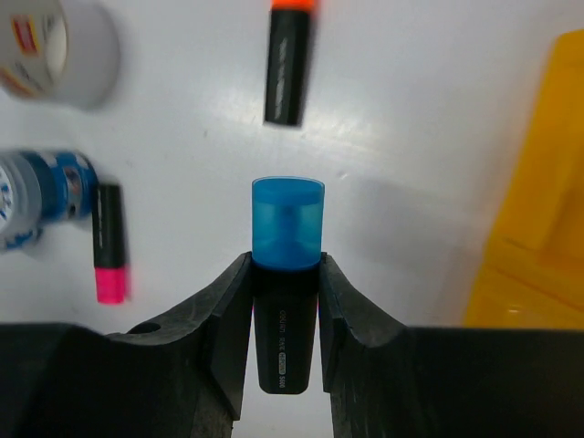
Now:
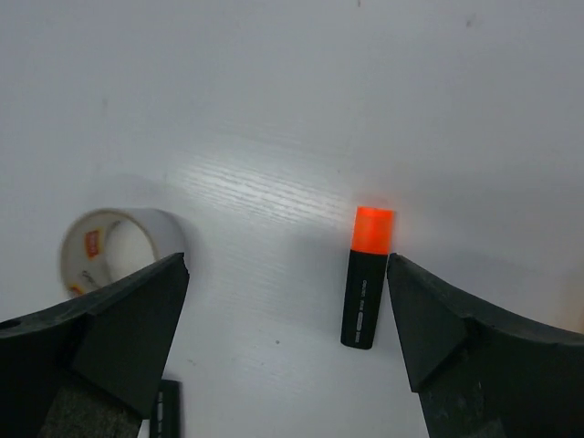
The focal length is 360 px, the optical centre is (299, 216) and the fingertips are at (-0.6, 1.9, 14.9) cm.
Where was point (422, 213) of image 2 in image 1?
out of view
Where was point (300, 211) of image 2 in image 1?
out of view
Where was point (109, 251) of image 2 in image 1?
[48, 53]
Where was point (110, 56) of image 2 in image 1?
out of view
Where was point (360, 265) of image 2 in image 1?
[280, 23]
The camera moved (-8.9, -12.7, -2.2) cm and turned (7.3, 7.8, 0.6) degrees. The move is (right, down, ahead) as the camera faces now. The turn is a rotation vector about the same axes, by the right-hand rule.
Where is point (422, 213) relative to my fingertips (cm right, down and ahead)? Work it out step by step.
In image 1: out of view, so can't triangulate
Depth ≈ 26.4 cm
Right of the camera = (x - centre x) * depth / focal length = (422 - 299) * 26.4 / 360 = 9.0 cm
Down from the camera = (y - centre y) * depth / focal length = (213 - 216) * 26.4 / 360 = -0.2 cm
From the fingertips = (right, down, depth) - fingertips = (9.0, -0.2, 26.4) - (-0.6, 1.9, 14.9) = (9.6, -2.1, 11.5) cm
Between the fingers? no
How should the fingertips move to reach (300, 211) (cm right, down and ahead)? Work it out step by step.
In image 1: out of view, so can't triangulate
Depth ≈ 27.9 cm
Right of the camera = (x - centre x) * depth / focal length = (300 - 299) * 27.9 / 360 = 0.1 cm
Down from the camera = (y - centre y) * depth / focal length = (211 - 216) * 27.9 / 360 = -0.4 cm
From the fingertips = (right, down, depth) - fingertips = (0.1, -0.4, 27.9) - (-0.6, 1.9, 14.9) = (0.7, -2.3, 13.0) cm
Between the fingers? no
